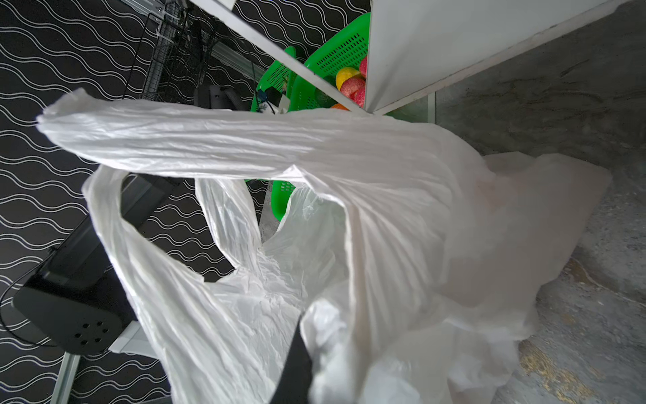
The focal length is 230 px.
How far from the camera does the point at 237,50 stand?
74.3 centimetres

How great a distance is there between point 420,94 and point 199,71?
673 mm

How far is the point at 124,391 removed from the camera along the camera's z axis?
1.994 feet

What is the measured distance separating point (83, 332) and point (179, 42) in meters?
0.69

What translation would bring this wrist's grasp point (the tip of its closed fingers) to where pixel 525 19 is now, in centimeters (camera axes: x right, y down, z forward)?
(14.9, -16.4, 6.1)

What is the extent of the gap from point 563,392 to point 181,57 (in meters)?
0.95

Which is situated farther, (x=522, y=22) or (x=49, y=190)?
(x=49, y=190)

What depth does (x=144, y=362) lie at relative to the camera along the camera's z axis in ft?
2.08

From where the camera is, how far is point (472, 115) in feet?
1.06

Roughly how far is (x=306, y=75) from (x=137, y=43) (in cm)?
68.9

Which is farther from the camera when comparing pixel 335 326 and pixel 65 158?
pixel 65 158

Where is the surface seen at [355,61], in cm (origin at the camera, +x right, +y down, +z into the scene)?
(9.7, -27.4, 49.2)

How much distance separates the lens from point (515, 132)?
279mm

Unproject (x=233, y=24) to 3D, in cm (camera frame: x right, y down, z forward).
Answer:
(-5.5, -11.4, 16.0)

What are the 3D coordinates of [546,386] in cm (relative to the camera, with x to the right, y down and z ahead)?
(22.7, 17.2, 21.8)

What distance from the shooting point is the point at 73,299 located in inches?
11.36

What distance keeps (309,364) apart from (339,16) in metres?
0.67

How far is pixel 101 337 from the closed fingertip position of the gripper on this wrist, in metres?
0.40

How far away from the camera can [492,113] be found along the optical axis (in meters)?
0.30

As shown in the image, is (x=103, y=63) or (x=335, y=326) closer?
(x=335, y=326)

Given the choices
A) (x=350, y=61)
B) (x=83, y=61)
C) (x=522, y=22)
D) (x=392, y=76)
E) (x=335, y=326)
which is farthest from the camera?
(x=83, y=61)

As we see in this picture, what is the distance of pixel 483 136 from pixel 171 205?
751 mm

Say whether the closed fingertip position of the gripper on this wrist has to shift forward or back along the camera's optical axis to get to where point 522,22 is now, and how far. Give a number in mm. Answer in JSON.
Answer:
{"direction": "forward", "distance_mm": 62}

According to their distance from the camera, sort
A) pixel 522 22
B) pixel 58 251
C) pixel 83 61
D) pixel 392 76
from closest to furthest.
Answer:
pixel 522 22 < pixel 392 76 < pixel 58 251 < pixel 83 61

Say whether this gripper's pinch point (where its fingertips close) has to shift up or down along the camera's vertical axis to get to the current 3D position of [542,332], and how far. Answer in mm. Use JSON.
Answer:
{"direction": "down", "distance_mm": 78}

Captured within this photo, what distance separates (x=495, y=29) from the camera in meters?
0.17

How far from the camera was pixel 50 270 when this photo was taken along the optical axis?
27.5 cm
